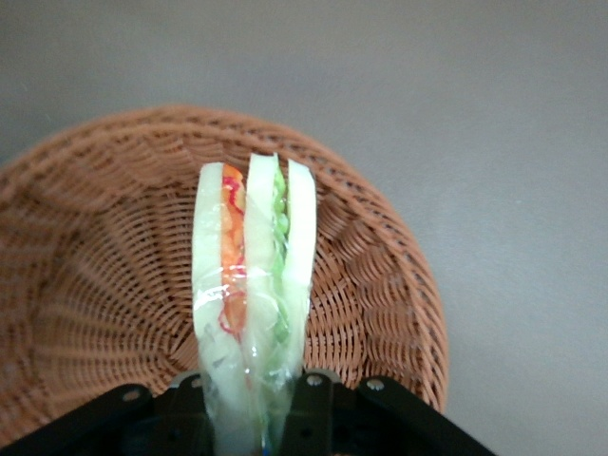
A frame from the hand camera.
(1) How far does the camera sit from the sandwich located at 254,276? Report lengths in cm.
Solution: The distance between the lens and the sandwich located at 254,276 is 11.9 centimetres.
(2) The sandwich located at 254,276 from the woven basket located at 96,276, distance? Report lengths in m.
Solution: The sandwich located at 254,276 and the woven basket located at 96,276 are 0.163 metres apart.
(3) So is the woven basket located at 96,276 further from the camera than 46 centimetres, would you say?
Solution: no
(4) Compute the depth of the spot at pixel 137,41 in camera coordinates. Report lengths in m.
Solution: Measured from the camera, the spot at pixel 137,41 is 0.240 metres away.
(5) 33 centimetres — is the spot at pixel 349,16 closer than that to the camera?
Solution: yes
